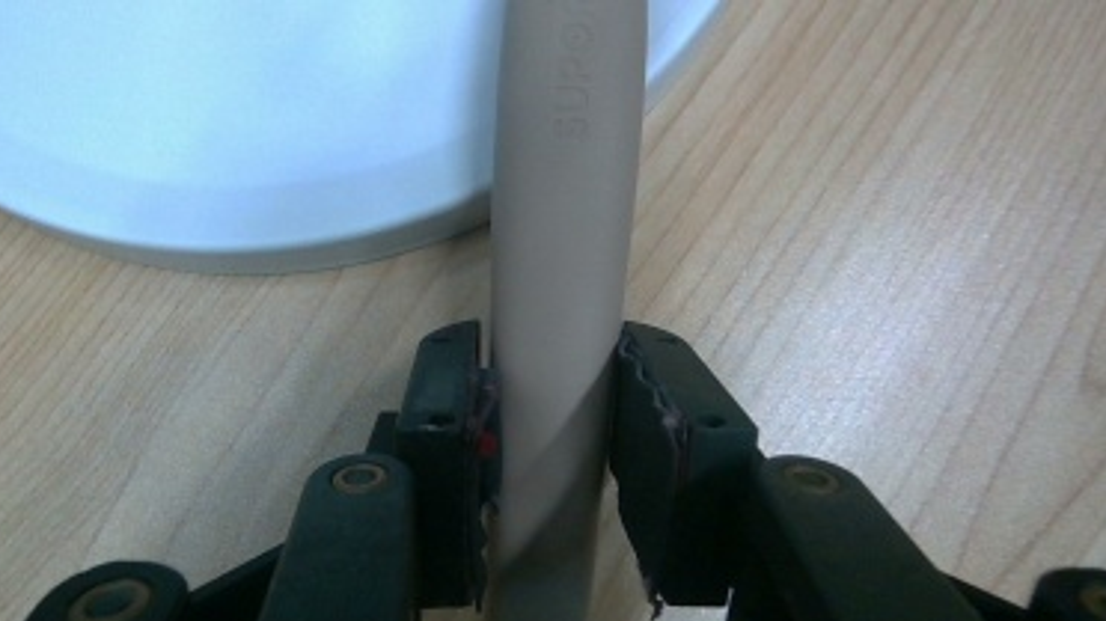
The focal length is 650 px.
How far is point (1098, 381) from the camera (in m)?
0.116
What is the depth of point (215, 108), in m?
0.120
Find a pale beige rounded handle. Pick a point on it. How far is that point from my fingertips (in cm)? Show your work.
Where the fingertips would meet: at (542, 399), depth ≈ 11.4 cm
Pale beige rounded handle: at (572, 54), depth ≈ 7.6 cm
Ahead = object depth - fingertip depth = 7.6 - 11.4 = -3.8 cm
Right of the fingertips ≈ 0.0 cm
Down from the fingertips ≈ -4.3 cm
Straight-line distance = √(ahead² + right² + down²) = √((-3.8)² + 0.0² + (-4.3)²) = 5.7 cm
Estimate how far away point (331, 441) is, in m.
0.120
